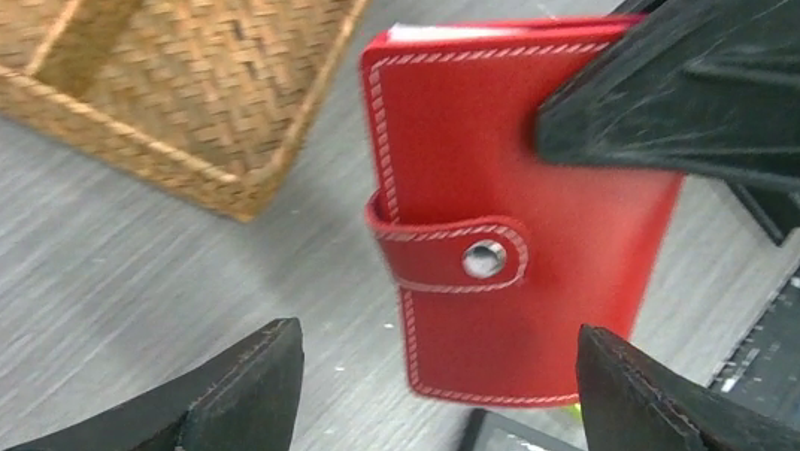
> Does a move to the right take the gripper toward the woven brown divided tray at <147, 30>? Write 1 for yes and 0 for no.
0
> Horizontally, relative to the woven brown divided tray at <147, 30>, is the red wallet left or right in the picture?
right
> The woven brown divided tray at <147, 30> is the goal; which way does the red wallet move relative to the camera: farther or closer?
farther
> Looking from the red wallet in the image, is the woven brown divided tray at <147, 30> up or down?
up
